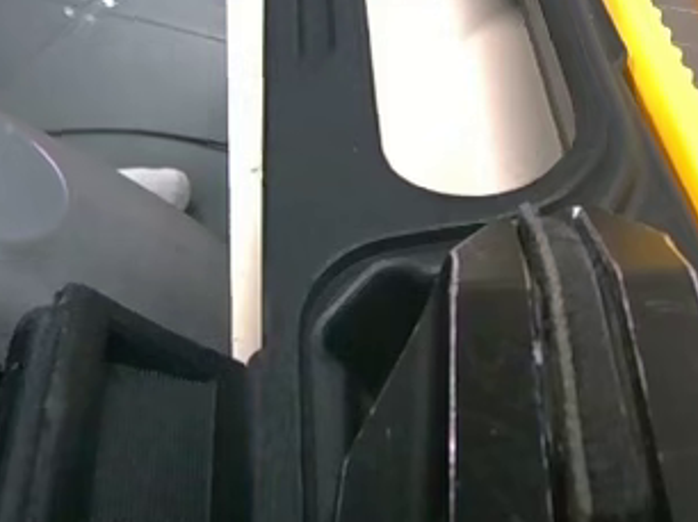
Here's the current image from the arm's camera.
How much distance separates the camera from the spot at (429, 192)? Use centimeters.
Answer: about 11.3 centimeters
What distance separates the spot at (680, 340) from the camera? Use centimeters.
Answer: about 6.7 centimeters
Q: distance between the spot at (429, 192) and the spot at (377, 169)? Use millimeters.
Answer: about 8 millimeters
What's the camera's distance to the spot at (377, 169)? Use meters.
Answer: about 0.117 meters
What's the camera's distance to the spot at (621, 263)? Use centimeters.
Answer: about 7.6 centimeters
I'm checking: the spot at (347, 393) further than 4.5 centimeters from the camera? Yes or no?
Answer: yes
